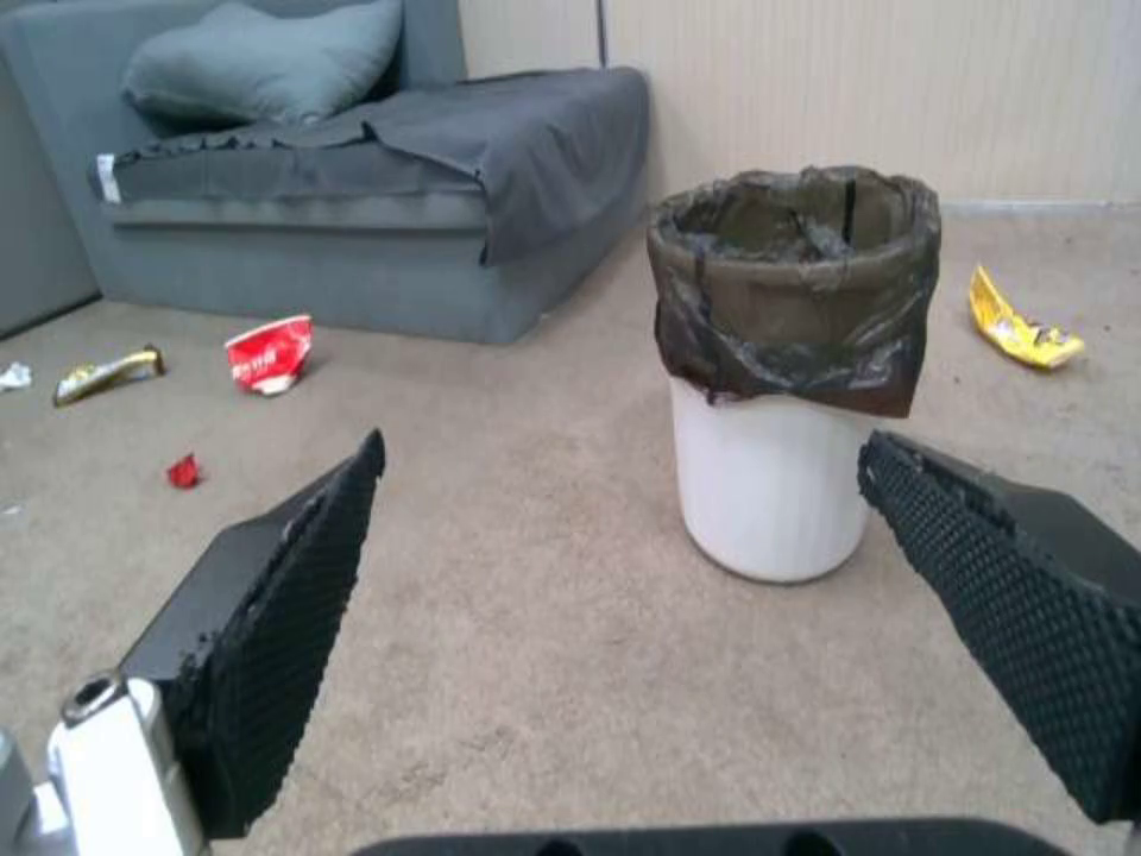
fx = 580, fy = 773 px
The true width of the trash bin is 9.0in.
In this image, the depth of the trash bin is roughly 19.0in.
